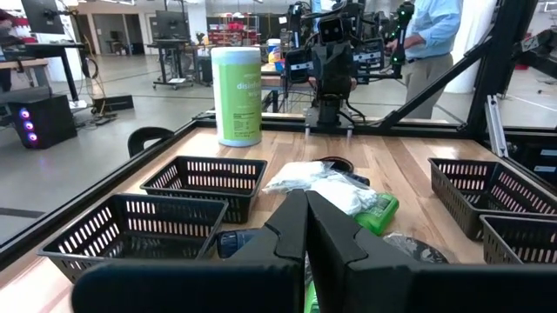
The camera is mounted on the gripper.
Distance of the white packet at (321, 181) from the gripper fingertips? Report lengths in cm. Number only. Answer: 32.2
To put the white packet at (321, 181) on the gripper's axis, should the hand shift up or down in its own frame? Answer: down
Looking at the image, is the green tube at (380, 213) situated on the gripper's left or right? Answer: right
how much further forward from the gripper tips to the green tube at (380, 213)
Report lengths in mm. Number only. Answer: 232
